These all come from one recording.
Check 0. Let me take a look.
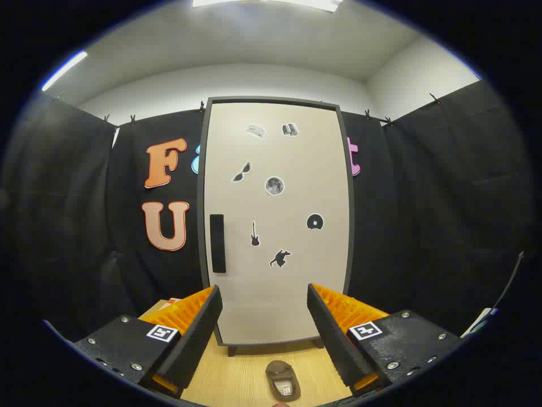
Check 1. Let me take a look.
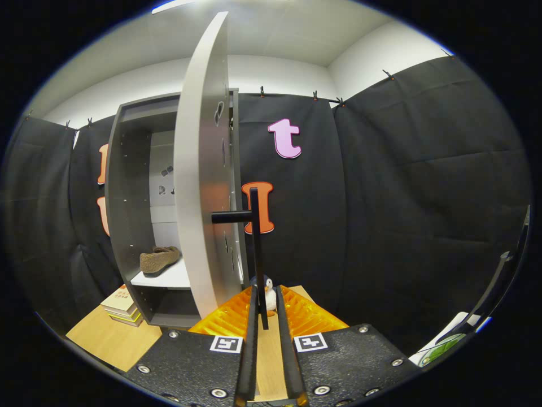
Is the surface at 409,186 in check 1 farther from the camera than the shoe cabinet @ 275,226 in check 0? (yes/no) Yes
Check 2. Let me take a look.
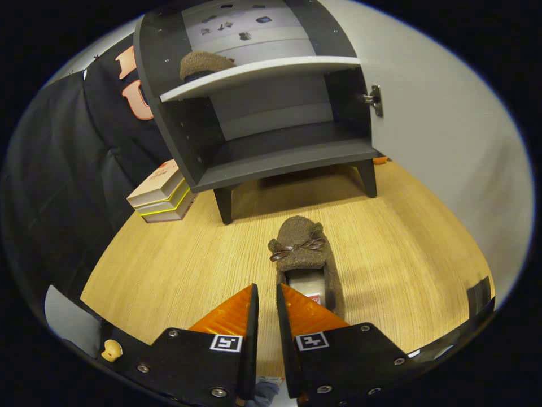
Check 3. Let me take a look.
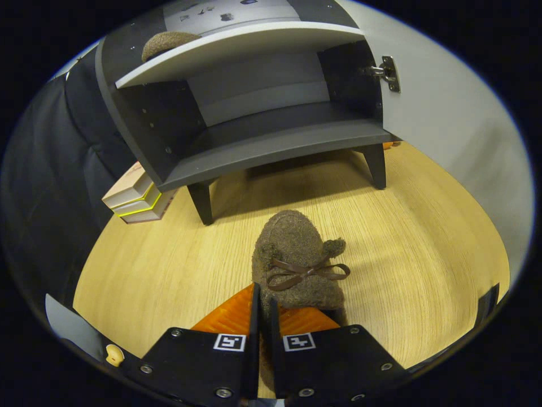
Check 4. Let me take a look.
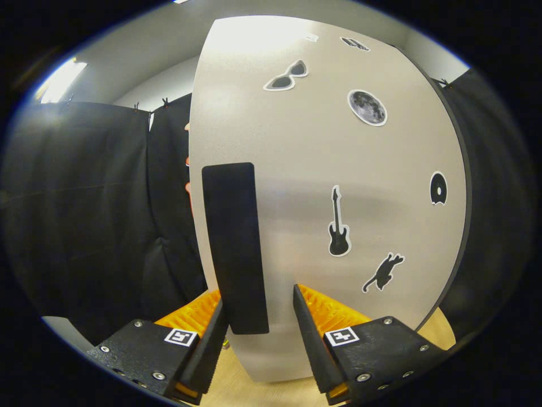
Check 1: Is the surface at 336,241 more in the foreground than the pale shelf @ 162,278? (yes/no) No
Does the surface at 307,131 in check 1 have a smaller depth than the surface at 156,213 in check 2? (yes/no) No
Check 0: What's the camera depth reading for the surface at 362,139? 0.996m
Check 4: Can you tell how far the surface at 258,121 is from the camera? 0.140m
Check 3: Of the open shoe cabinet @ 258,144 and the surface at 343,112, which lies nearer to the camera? The open shoe cabinet @ 258,144
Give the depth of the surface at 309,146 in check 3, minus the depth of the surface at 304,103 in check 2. -0.247m
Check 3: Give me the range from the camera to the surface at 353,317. 0.137m
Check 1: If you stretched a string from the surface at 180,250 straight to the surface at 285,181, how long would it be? 0.641m
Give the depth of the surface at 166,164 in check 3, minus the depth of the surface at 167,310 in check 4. -0.552m
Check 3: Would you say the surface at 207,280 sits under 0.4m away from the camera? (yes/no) Yes
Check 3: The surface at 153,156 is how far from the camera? 0.201m
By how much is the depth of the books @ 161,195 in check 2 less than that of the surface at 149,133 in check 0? 0.481m
